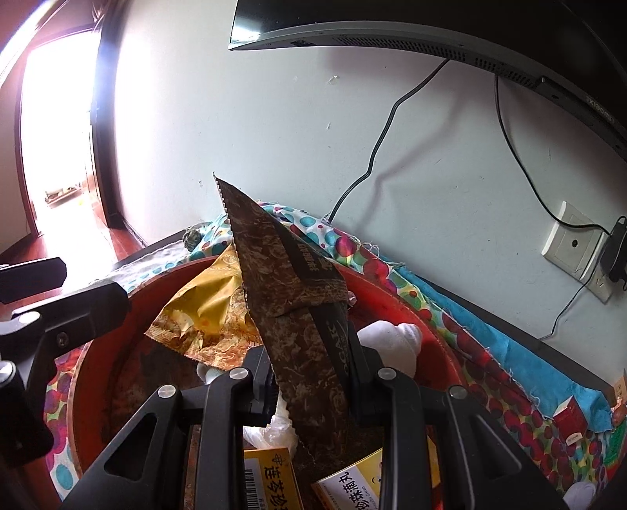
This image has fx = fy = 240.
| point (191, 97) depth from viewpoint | 46.2 cm |
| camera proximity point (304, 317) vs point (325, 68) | point (304, 317) |
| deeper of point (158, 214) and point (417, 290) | point (158, 214) |
